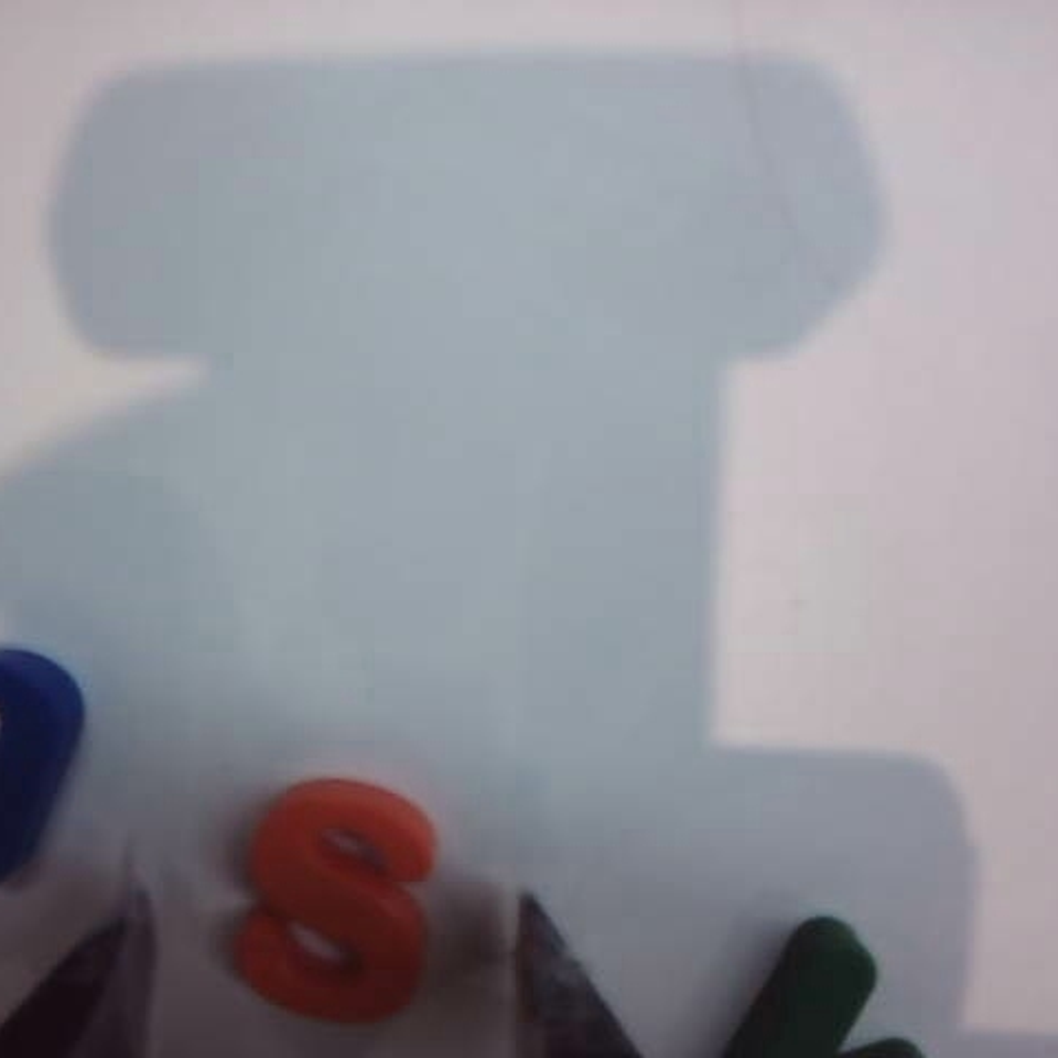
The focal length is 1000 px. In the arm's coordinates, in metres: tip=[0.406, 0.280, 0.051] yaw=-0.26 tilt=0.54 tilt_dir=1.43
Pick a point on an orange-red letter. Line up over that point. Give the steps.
Orange-red letter: at (338, 838)
Where the gripper would land: (339, 892)
Gap right in the image: about -0.001 m
Gap up in the image: about 0.004 m
Image right, in the arm's axes = (cos(yaw), sin(yaw)) = (cos(-0.26), sin(-0.26)) = (0.966, -0.257)
Image up, in the arm's axes = (-sin(yaw), cos(yaw)) = (0.257, 0.966)
Move = gap right * image right + gap up * image up = -0.001 * (0.966, -0.257) + 0.004 * (0.257, 0.966) = (0.000, 0.004) m
New position = tip + move = (0.406, 0.280) + (0.000, 0.004) = (0.406, 0.284) m
Distance to move = sqrt(0.000^2 + 0.004^2) = 0.004 m
Lined up before moving (within 0.02 m)? 0.004 < 0.02, so yes
